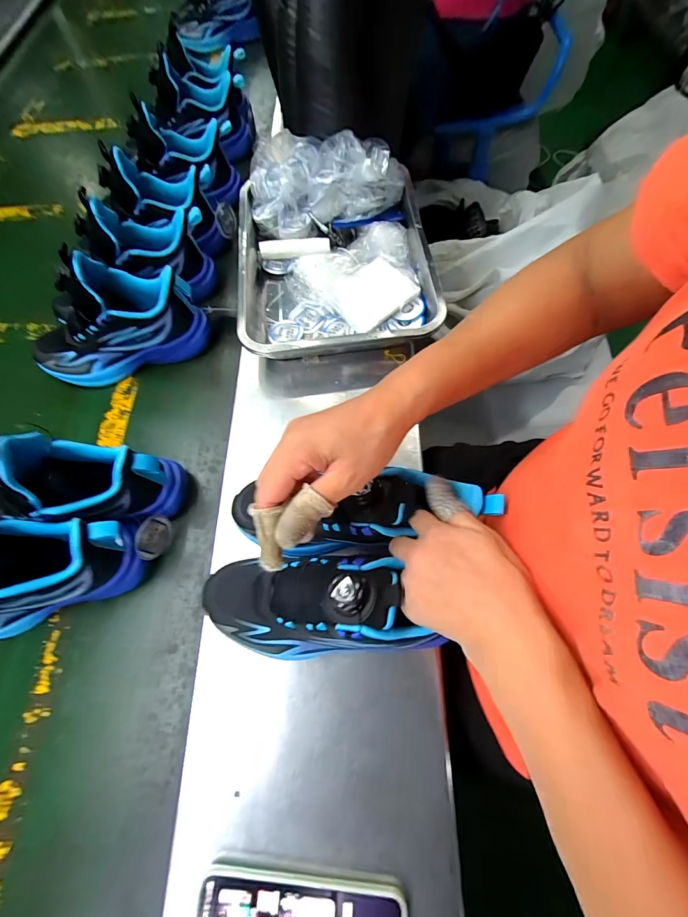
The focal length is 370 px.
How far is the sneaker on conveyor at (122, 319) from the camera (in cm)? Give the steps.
Endpoints: (37, 339), (210, 338)
Real size ≈ 23.2 cm
Size in pixels = √((210 − 37)² + (339 − 338)²) = 173 px
Distance = focal length × real size ÷ size in pixels = 370 × 23.2 ÷ 173 = 49.6 cm
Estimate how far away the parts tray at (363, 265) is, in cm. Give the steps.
Endpoints: (343, 131), (343, 353)
Real size ≈ 31.0 cm
Size in pixels = 353 − 131 = 222 px
Distance = focal length × real size ÷ size in pixels = 370 × 31.0 ÷ 222 = 51.7 cm
